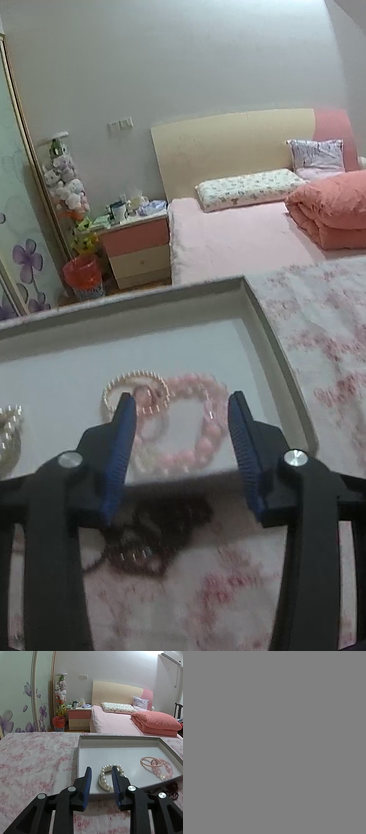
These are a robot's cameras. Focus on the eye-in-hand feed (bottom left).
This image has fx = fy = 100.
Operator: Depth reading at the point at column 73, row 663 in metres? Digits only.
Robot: 1.660
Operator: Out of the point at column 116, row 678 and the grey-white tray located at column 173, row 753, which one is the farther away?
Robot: point at column 116, row 678
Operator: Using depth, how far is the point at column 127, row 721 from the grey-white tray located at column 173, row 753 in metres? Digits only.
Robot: 1.272
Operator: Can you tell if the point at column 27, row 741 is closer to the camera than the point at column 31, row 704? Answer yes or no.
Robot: yes
